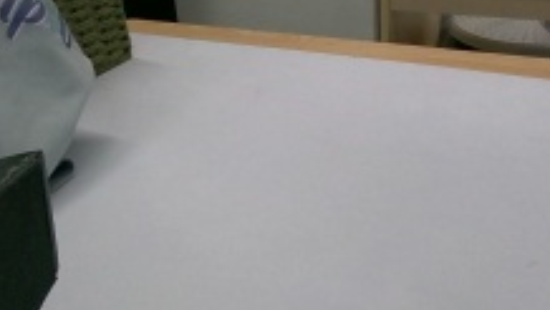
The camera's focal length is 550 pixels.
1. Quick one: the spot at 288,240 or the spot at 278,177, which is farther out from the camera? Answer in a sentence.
The spot at 278,177 is the farther one.
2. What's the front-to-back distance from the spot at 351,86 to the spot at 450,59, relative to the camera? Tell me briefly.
Around 8.3 cm, I think.
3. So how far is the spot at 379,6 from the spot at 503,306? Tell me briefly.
~144.6 cm
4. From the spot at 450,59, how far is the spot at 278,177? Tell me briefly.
27.6 cm or so.
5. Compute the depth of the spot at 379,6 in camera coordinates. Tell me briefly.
158.4 cm or so.
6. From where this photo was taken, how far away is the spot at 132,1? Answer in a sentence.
The spot at 132,1 sits about 167.3 cm away.
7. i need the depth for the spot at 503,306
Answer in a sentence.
Its depth is about 24.3 cm.
